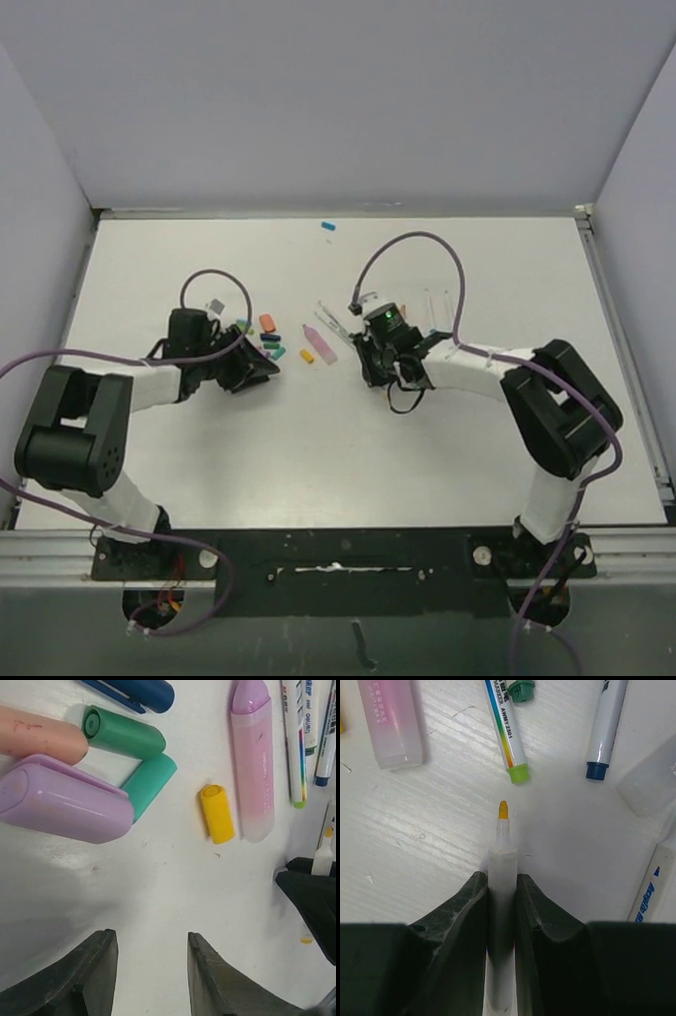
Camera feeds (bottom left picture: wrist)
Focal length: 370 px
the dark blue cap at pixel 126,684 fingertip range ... 91 millimetres
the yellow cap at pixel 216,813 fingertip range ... 74 millimetres
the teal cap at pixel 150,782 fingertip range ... 61 millimetres
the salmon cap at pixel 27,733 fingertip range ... 86 millimetres
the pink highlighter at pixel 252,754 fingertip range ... 108 millimetres
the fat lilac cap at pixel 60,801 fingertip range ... 68 millimetres
